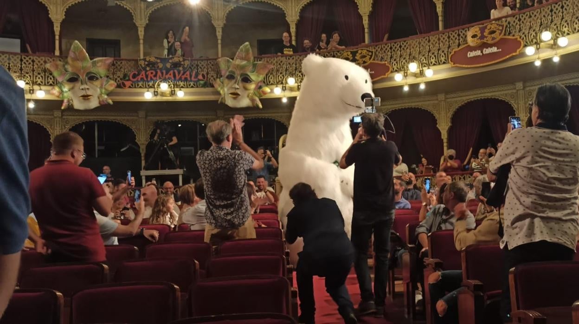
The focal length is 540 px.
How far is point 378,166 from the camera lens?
3812mm

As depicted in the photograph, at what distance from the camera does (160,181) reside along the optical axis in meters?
15.2

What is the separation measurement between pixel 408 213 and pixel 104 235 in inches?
126

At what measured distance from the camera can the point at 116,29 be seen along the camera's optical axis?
16.6 m

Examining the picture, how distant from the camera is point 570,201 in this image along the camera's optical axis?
2318mm

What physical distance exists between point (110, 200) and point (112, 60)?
1159cm

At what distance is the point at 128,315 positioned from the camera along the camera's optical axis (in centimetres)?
211

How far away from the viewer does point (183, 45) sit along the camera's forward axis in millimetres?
15484

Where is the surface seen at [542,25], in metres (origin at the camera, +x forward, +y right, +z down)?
(10.12, 4.75, -2.57)

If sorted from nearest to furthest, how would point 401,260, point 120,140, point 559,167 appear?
point 559,167 < point 401,260 < point 120,140

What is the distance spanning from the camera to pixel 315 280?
5.38 m

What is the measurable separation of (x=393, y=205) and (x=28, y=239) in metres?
2.48

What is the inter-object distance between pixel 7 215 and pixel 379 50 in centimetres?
1273

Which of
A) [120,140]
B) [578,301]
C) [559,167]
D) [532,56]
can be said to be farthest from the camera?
[120,140]

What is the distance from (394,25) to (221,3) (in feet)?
16.6

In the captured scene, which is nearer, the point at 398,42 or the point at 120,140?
the point at 398,42

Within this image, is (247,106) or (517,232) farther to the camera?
(247,106)

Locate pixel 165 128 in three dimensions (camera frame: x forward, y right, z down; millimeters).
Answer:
(15297, -3510, -955)

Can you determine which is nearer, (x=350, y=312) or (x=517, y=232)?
(x=517, y=232)

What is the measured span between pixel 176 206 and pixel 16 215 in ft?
20.0

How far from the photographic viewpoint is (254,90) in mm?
13547

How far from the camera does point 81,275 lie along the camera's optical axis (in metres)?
2.54

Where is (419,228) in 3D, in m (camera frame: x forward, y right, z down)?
(3.88, 0.94, 0.48)
